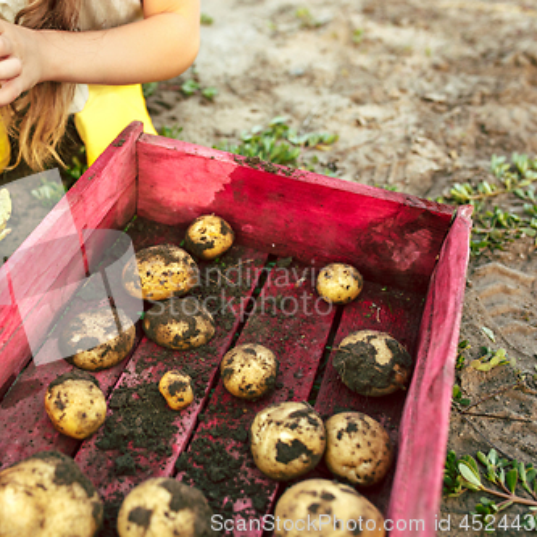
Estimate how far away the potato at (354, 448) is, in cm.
73.0
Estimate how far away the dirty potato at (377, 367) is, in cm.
78.7
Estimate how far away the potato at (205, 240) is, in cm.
90.1
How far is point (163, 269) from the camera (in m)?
0.86
